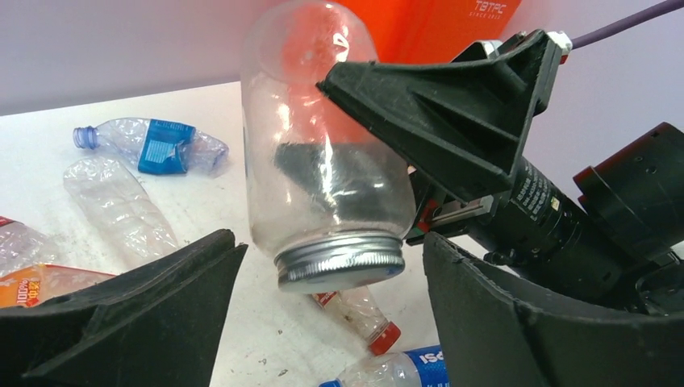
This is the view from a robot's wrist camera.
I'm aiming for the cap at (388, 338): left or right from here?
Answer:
right
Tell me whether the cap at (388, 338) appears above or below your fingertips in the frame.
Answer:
below
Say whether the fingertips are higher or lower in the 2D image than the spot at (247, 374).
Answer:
higher
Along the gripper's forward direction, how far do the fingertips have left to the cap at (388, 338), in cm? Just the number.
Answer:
4.6
